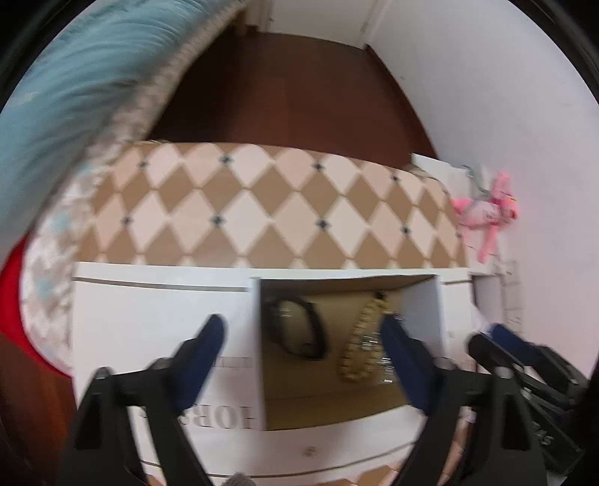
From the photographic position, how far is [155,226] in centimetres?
22.7

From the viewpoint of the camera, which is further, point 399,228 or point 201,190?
point 399,228

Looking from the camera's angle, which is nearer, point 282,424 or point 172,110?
point 282,424

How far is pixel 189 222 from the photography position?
0.237 m

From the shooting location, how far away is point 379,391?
20.4 cm

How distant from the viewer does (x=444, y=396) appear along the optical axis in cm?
5.5

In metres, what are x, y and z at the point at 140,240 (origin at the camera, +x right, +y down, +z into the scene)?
(-0.185, -0.015, 0.218)

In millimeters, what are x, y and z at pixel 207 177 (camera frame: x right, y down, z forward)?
(-115, -94, 256)

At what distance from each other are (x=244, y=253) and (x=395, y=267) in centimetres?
18.4

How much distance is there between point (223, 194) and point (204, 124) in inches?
32.00

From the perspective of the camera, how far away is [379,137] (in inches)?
39.78

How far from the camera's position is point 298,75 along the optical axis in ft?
3.451

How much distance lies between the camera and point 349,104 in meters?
1.048

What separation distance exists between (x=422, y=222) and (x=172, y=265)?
1.099 ft

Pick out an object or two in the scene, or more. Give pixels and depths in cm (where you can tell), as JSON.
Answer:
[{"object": "black bracelet", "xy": [299, 332]}, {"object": "open cardboard box", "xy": [423, 310], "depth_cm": 21.8}, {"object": "checked table", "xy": [261, 209], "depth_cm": 25.9}, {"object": "small earring", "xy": [309, 452]}, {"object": "tan bead bracelet", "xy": [361, 347]}]

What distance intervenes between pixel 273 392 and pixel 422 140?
1318mm

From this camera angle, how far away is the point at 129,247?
21.3 cm

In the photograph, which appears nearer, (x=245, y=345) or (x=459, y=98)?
(x=245, y=345)
